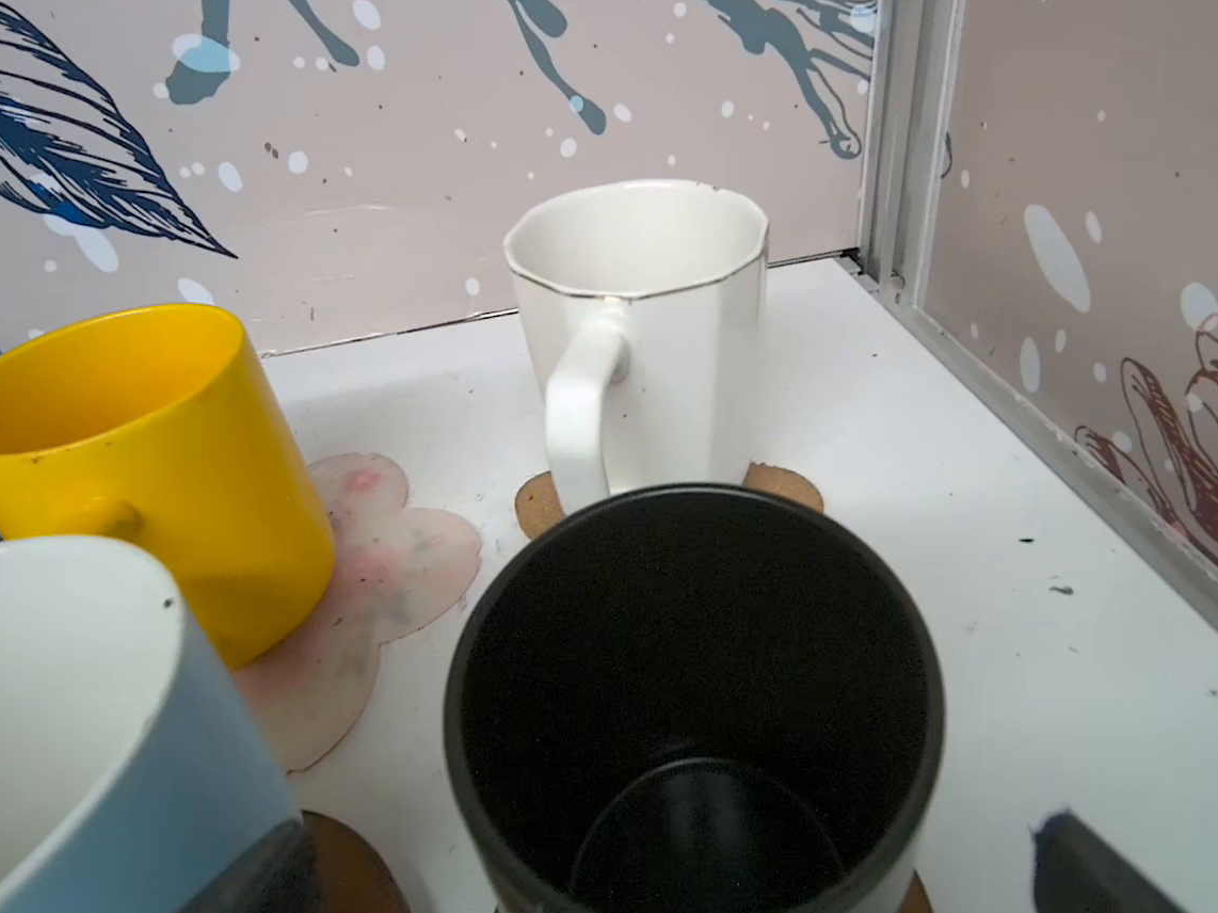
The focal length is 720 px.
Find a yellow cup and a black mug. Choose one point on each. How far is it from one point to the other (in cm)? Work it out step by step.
Yellow cup: at (114, 453), depth ≈ 18.9 cm
Black mug: at (725, 644), depth ≈ 17.2 cm
Offset in the image plane ≈ 16.5 cm
Depth offset = 18.9 − 17.2 = 1.7 cm
Straight-line distance = √(offset in the image plane² + depth offset²) = √(16.5² + 1.7²) = 16.6 cm
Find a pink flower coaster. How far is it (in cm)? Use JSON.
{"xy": [405, 573], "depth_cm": 28.3}
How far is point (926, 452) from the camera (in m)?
0.325
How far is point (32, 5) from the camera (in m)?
0.360
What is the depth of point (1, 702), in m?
0.135
